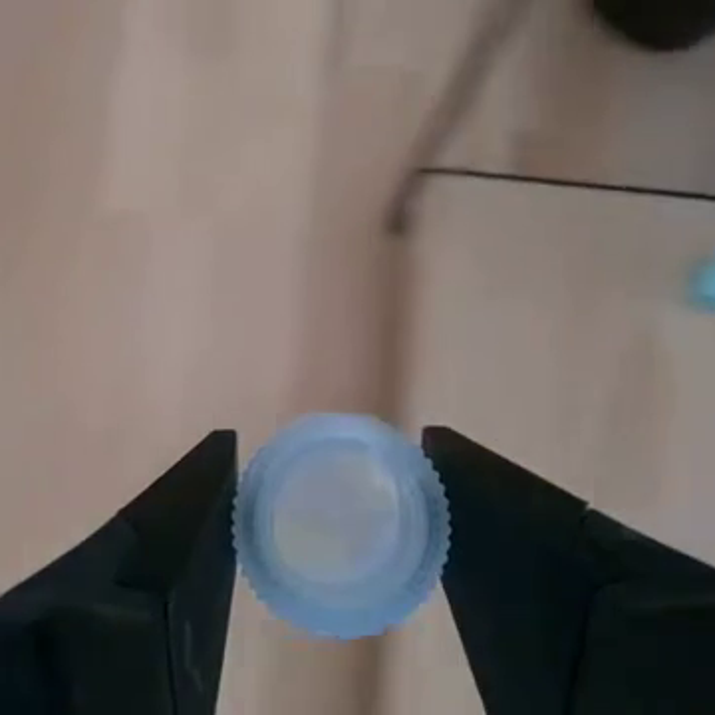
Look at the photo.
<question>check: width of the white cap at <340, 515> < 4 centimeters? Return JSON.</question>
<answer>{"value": true}</answer>
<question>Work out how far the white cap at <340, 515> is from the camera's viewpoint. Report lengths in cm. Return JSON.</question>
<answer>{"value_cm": 8.7}</answer>
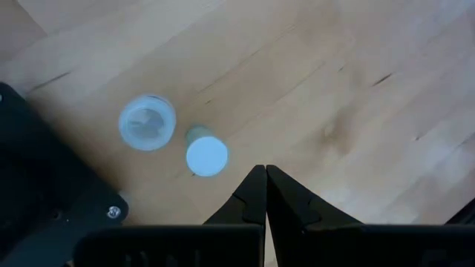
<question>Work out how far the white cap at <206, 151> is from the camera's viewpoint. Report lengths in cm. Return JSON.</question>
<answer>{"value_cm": 15.3}</answer>
